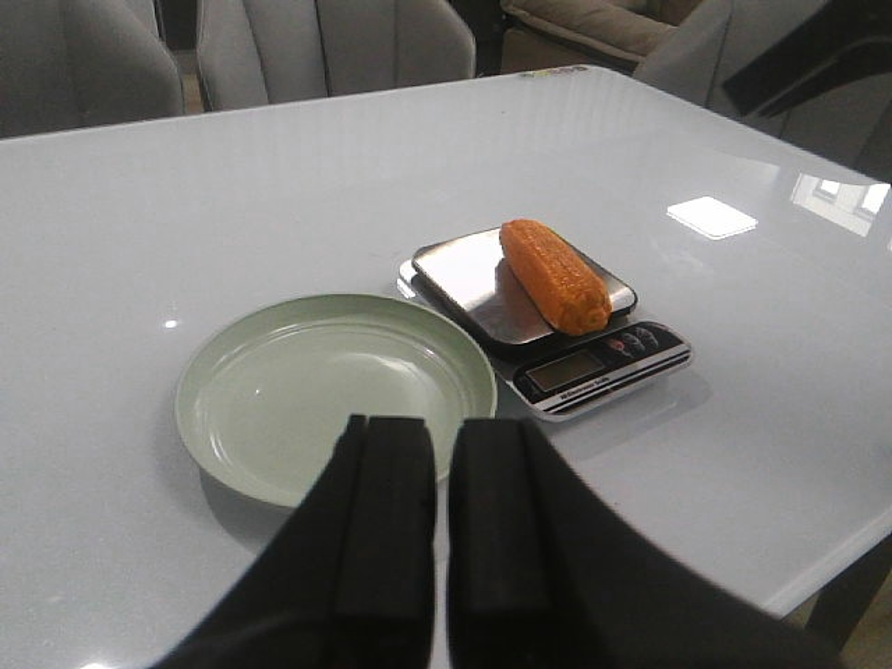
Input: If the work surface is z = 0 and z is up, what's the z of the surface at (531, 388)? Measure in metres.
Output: 0.025 metres
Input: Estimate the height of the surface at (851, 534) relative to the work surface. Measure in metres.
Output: 0.000 metres
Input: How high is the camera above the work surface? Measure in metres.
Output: 0.325 metres
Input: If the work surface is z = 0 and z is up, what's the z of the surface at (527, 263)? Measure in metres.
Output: 0.067 metres
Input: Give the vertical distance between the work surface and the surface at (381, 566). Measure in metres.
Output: 0.257 metres
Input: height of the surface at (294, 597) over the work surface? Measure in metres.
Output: 0.259 metres
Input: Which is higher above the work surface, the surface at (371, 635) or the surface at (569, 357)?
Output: the surface at (371, 635)
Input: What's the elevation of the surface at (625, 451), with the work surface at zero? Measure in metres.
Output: 0.000 metres
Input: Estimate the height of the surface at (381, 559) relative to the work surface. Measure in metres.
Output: 0.256 metres
